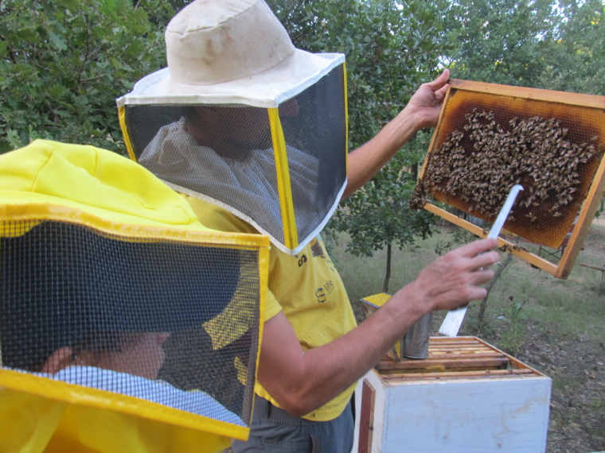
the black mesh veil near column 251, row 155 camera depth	97.3 centimeters
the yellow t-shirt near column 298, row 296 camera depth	105.3 centimeters
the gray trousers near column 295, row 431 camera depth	106.9 centimeters
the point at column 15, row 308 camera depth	54.0 centimeters
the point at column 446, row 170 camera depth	141.6 centimeters
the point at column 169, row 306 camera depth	64.2 centimeters
